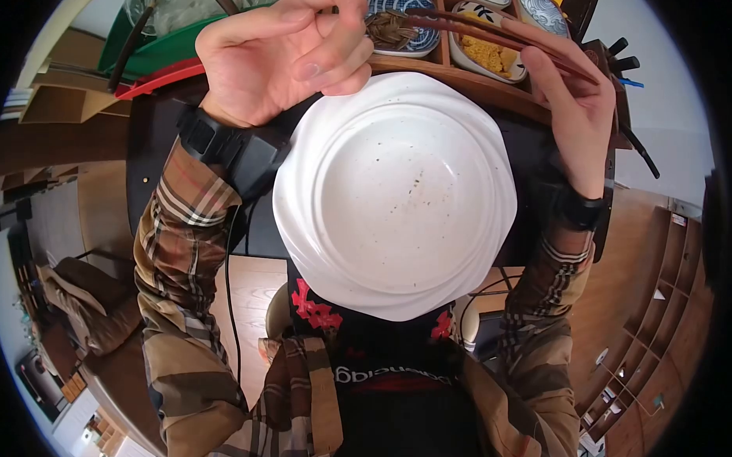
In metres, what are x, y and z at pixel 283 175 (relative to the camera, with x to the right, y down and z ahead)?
(-0.065, -0.042, 0.179)

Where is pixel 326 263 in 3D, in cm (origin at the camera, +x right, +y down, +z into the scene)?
(-3.3, 3.0, 20.3)

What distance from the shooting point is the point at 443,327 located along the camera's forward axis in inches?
16.10

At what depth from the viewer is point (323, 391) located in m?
0.206

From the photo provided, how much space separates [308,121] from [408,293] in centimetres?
17.1

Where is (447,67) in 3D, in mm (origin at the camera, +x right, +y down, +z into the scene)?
(72, -138, 165)

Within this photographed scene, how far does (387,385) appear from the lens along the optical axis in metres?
0.252

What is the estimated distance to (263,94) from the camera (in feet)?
0.458

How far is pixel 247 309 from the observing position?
1.068m

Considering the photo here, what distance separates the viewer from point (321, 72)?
11.3cm

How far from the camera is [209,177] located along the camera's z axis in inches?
6.05

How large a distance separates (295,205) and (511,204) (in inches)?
7.75

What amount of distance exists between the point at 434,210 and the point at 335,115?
0.130m

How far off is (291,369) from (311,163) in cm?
23.7

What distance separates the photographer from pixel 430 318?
15.55 inches

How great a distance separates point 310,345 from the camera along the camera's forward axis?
30.1cm

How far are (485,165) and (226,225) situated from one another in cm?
25.2

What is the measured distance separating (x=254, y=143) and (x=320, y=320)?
0.310 m
